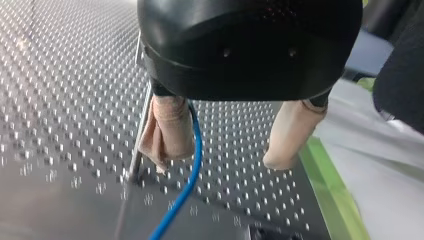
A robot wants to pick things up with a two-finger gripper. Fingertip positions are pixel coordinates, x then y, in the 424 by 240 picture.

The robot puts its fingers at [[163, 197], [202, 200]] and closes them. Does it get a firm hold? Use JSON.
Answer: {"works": true}

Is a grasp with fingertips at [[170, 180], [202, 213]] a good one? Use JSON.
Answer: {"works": true}

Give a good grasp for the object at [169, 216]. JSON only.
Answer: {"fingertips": [[168, 194], [197, 208]]}

